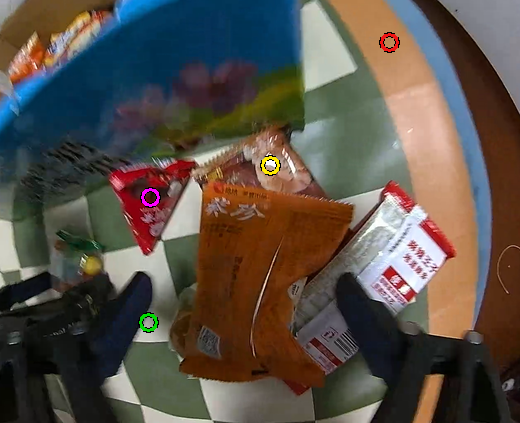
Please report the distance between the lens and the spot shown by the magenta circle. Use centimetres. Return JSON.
{"estimate_cm": 13.9}
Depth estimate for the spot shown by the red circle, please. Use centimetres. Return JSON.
{"estimate_cm": 12.9}
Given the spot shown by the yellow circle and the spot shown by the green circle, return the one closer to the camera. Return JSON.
{"estimate": "spot shown by the yellow circle"}
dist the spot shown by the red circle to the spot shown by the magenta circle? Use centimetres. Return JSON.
{"estimate_cm": 18.8}
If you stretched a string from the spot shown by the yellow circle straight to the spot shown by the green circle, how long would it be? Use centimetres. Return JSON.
{"estimate_cm": 14.0}
